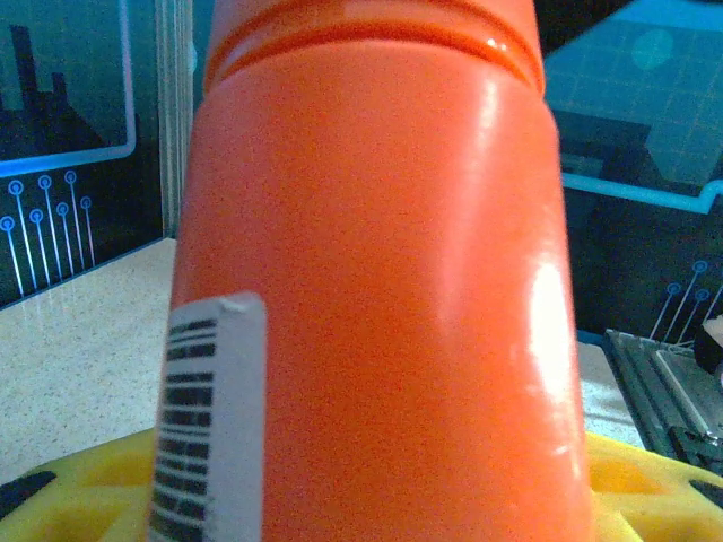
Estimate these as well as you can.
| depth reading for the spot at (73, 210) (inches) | 23 |
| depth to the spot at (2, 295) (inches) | 20 |
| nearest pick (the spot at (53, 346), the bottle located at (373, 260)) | bottle located at (373, 260) |
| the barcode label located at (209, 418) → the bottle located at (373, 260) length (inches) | 1 |
